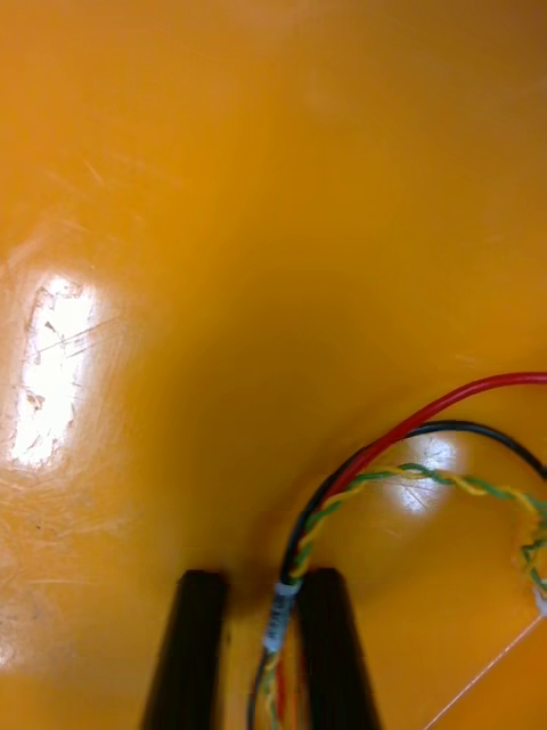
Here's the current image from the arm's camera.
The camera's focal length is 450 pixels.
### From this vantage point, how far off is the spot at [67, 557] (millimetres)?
Estimated at 96 millimetres.

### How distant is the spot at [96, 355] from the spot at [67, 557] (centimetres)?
approx 4.9 centimetres

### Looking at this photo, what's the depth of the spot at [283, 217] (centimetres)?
6.8 centimetres from the camera.

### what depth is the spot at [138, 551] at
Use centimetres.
Estimated at 9.6 centimetres.

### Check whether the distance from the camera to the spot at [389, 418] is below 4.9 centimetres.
No

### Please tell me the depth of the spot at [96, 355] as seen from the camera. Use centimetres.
7.7 centimetres, roughly.

